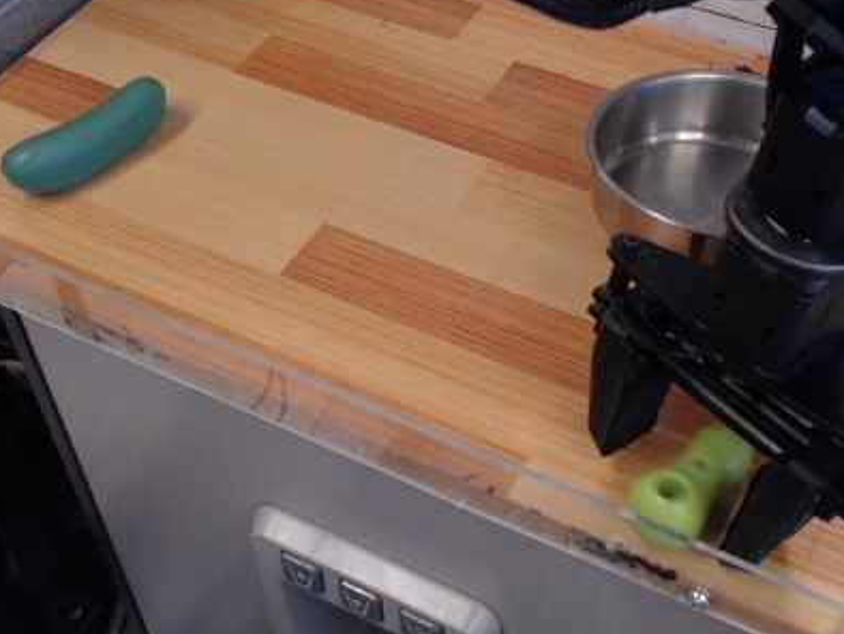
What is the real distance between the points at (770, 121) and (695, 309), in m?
0.06
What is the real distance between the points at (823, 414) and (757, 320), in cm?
3.1
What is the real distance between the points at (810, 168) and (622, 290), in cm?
9.3
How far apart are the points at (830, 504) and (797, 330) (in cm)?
5.4
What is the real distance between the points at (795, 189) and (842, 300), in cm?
4.7
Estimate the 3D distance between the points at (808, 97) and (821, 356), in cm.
8.5
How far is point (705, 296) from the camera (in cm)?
35.0
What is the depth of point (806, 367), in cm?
35.5
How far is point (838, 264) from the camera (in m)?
0.32
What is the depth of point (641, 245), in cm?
38.2
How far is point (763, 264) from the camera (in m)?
0.32
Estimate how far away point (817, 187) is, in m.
0.31
